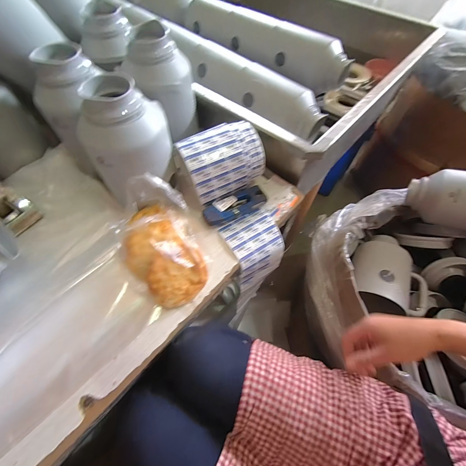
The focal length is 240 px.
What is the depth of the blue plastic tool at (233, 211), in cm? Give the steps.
Opposite edges: (204, 219), (263, 193)
Real size parallel to the image plane ≈ 13.0 cm
Size in the image = √((263 − 204)² + (219 − 193)²) = 64 px
Depth = focal length × real size / size in the image = 240 × 13.0 / 64 = 48.8 cm
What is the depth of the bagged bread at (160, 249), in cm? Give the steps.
Opposite edges: (135, 177), (181, 306)
Real size parallel to the image plane ≈ 22.3 cm
Size in the image = √((181 − 135)² + (306 − 177)²) = 137 px
Depth = focal length × real size / size in the image = 240 × 22.3 / 137 = 39.1 cm
